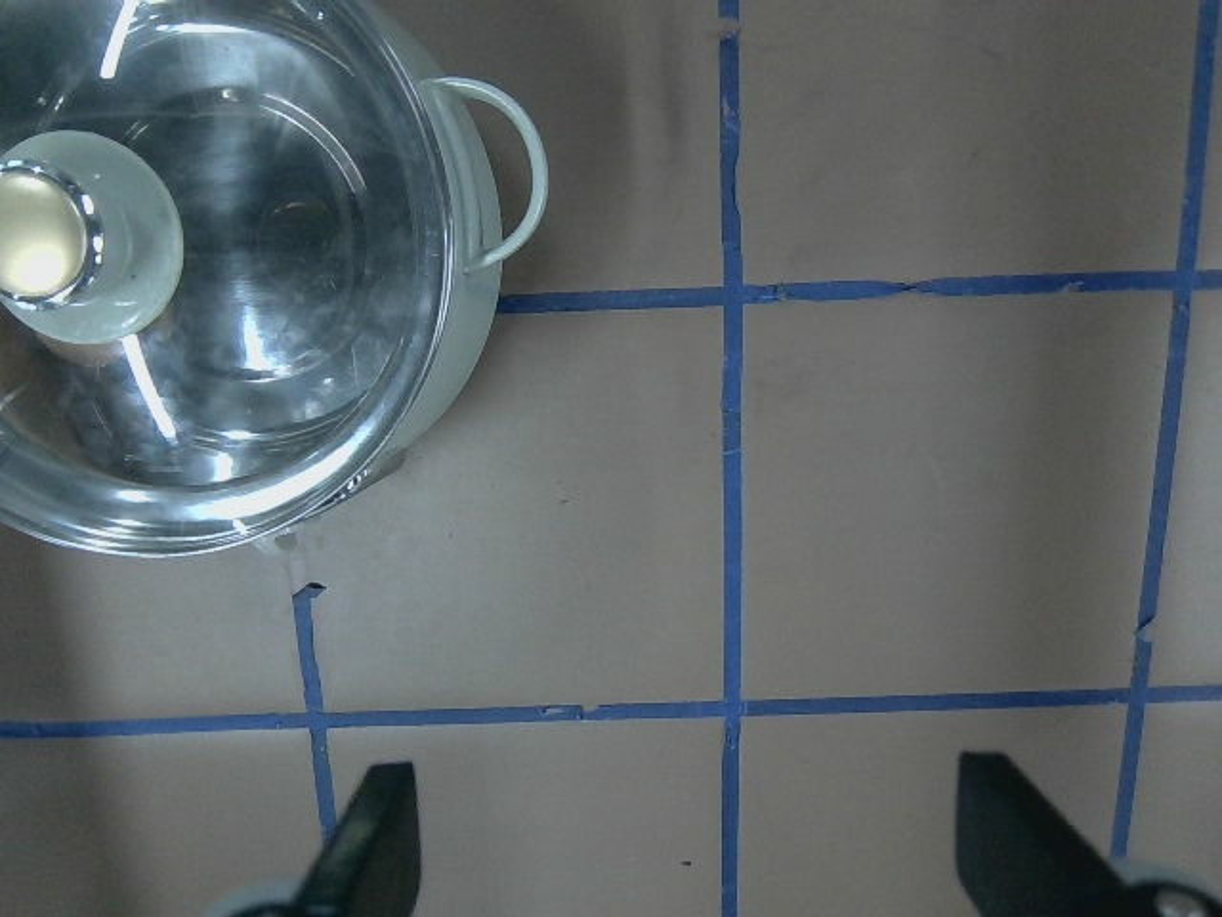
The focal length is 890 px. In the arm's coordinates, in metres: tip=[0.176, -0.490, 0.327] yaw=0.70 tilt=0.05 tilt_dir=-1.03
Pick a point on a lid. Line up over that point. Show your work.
Lid: at (226, 234)
Spot straight below the gripper: (642, 467)
Error right in the image ~ -0.198 m
Error up in the image ~ 0.127 m
Image right, in the arm's axes = (cos(yaw), sin(yaw)) = (cos(0.70), sin(0.70)) = (0.765, 0.644)
Image up, in the arm's axes = (-sin(yaw), cos(yaw)) = (-0.644, 0.765)
Move = error right * image right + error up * image up = -0.198 * (0.765, 0.644) + 0.127 * (-0.644, 0.765) = (-0.233, -0.030) m
Goal = tip + move = (0.176, -0.490) + (-0.233, -0.030) = (-0.057, -0.520) m
Length of the move = sqrt((-0.233)**2 + (-0.030)**2) = 0.235 m
Lined up to begin with (within 0.02 m)? 0.235 >= 0.02, so no
